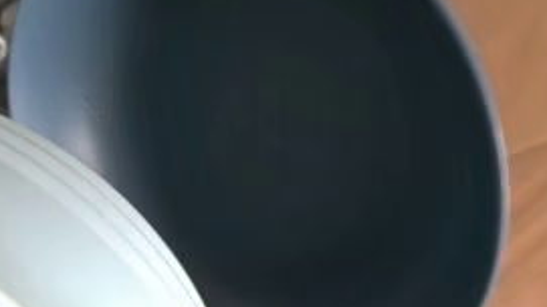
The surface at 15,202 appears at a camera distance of 7.8 cm.
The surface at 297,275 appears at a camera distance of 26.9 cm.
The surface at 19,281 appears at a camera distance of 6.7 cm.
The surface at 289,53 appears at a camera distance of 24.3 cm.
